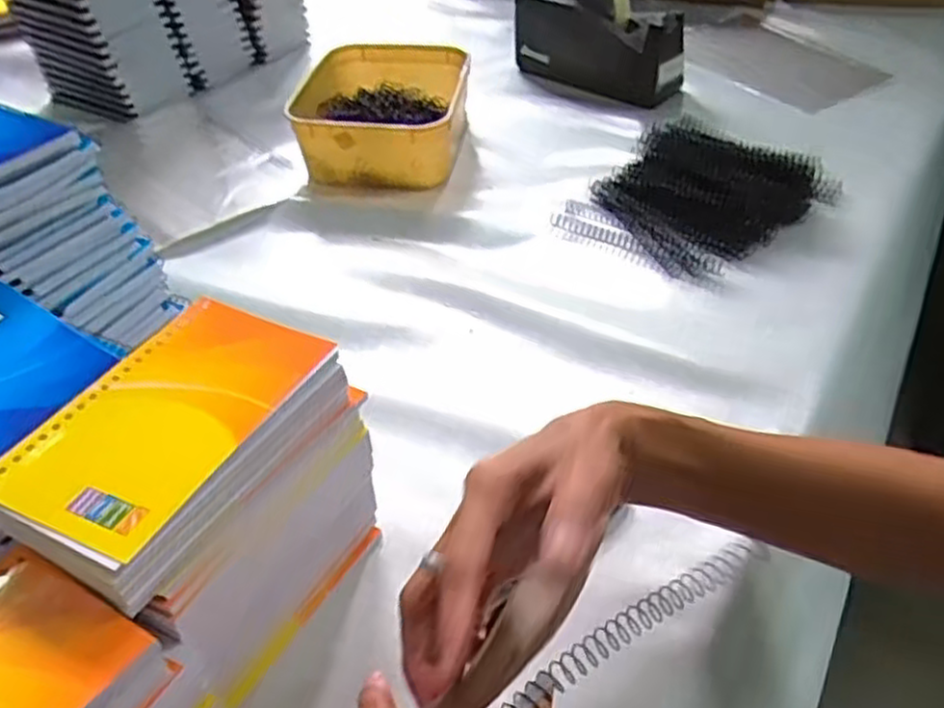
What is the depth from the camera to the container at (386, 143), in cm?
76.4
